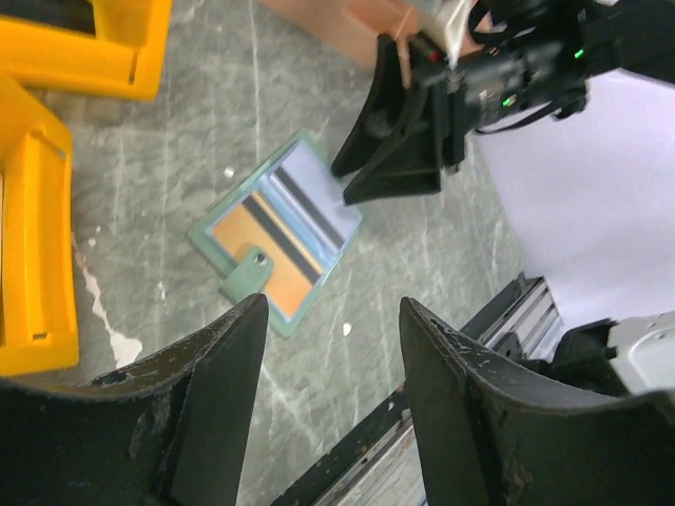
Distance of point 438,416 from the lens in centimetres? -> 9.6
Is it the case that point 495,194 is closer to the camera than point 325,352? Return a boolean. -> false
Give the range difference of point 536,148 relative to point 577,103. I need it in centimetres. -> 32.7
Camera distance of point 76,423 in centimetres? -> 4.5
How far away does point 546,314 sit from the point where this was shot in centimetres? -> 66.7
Using depth, how far is point 76,423 from point 577,103 in centimetres? -> 38.1
Kindly provide the distance between point 438,416 and point 536,148. I need it in centimetres. -> 66.2
What is the Euclidean distance between point 495,194 and point 325,352 in centimetres? -> 44.9
